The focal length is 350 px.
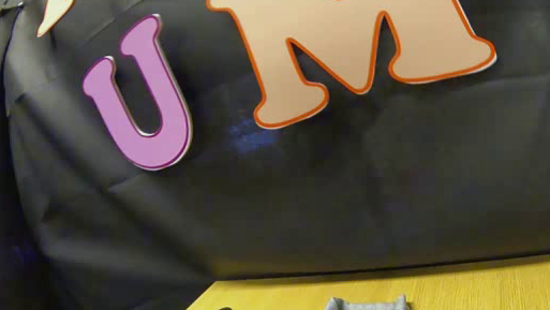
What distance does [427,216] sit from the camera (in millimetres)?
468

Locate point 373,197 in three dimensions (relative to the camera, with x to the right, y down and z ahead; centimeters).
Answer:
(15.0, 7.3, 50.6)

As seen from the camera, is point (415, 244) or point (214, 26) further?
point (214, 26)

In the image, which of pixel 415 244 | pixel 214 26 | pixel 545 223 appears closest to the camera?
pixel 545 223

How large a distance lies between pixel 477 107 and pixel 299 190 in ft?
1.02

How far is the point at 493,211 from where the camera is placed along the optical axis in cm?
41.3

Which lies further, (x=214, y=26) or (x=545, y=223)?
(x=214, y=26)

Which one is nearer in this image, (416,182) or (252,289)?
(416,182)

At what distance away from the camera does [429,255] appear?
1.568ft

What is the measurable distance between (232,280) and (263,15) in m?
0.60

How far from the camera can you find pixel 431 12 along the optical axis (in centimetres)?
40.9

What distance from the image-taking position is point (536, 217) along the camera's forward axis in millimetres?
378

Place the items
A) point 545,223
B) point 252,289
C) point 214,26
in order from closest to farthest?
point 545,223, point 214,26, point 252,289

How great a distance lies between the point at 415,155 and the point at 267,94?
0.824ft

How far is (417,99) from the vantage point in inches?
17.45

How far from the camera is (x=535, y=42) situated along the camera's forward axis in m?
0.35

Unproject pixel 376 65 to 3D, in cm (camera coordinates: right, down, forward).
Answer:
(13.1, -14.7, 46.0)

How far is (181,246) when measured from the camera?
69.9 centimetres

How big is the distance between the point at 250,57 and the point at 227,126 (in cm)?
13.7

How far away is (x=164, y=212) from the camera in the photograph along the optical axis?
686mm

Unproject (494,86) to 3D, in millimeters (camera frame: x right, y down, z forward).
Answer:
(275, -123, 388)

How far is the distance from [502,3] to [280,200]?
493 millimetres

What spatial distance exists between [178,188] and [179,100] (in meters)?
0.20
